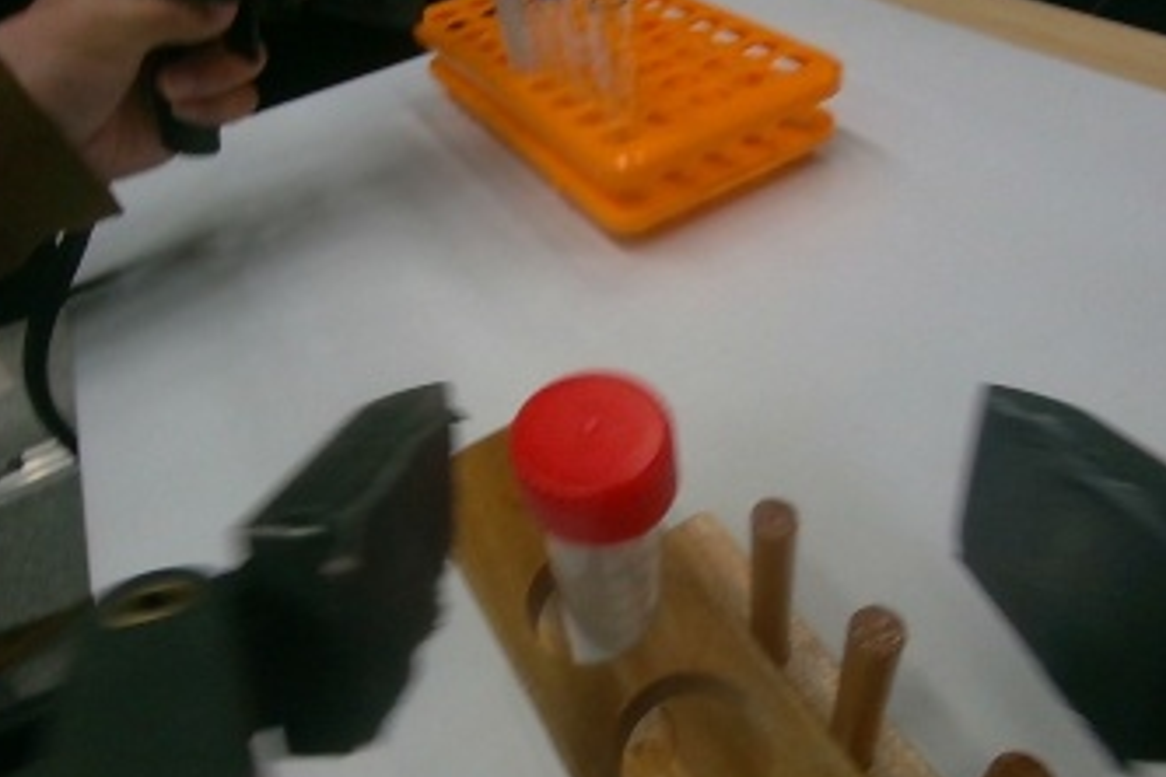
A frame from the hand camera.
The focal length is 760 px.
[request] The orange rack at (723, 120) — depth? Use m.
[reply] 0.313
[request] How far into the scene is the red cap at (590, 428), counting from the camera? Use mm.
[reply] 93
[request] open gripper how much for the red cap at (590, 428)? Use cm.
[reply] 1.9
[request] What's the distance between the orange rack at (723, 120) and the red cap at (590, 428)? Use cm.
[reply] 25.4
